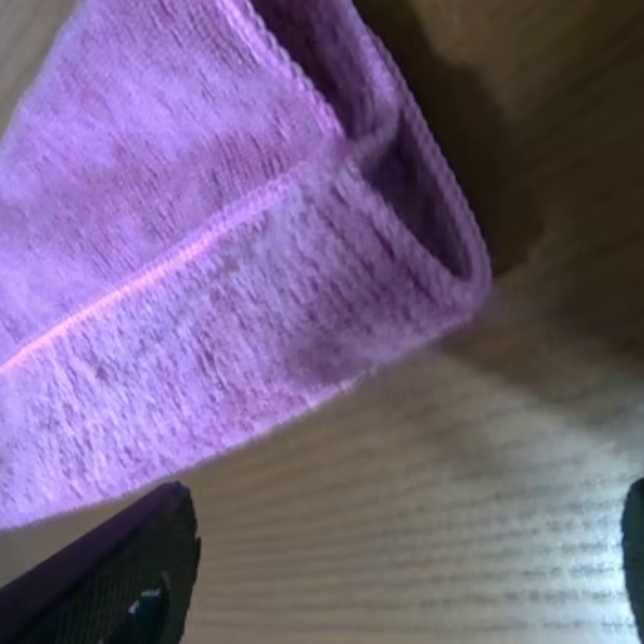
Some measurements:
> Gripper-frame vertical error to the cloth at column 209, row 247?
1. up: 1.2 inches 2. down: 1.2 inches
1.
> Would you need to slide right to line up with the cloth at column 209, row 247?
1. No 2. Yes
1.
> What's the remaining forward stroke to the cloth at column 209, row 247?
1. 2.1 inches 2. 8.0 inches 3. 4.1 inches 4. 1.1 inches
1.
